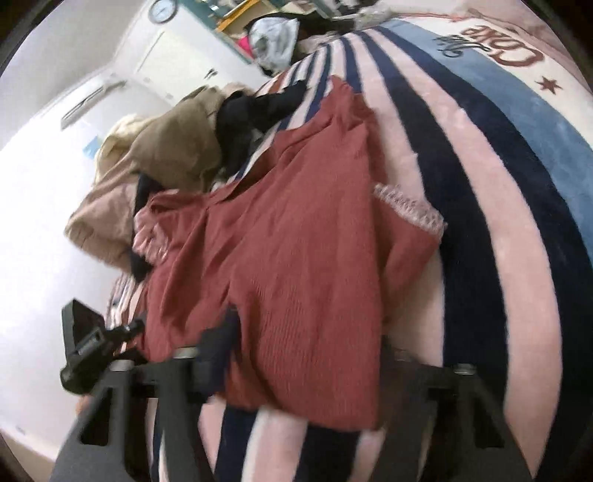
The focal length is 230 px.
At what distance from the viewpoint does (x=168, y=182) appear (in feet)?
1.19

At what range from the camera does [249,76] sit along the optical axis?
2.21 meters

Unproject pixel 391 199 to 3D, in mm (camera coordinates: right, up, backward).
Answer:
(50, 26, -104)

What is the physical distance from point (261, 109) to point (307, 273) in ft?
1.33

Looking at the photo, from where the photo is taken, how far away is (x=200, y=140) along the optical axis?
0.36 m

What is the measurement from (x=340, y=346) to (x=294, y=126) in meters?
0.34

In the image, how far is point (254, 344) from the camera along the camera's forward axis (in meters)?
0.10

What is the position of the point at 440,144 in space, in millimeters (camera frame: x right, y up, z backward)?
(111, 80, -129)

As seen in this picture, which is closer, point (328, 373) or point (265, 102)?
point (328, 373)

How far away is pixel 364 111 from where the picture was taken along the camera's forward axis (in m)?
0.19

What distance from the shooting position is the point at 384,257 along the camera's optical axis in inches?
3.73

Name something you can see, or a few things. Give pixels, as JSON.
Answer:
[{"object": "striped blanket", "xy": [493, 208]}]

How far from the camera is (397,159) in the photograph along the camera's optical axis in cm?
15.3

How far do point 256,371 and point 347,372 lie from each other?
4.4 cm

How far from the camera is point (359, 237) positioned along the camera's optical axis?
0.317ft

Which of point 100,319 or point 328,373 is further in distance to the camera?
point 100,319

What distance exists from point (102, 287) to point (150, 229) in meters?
1.96
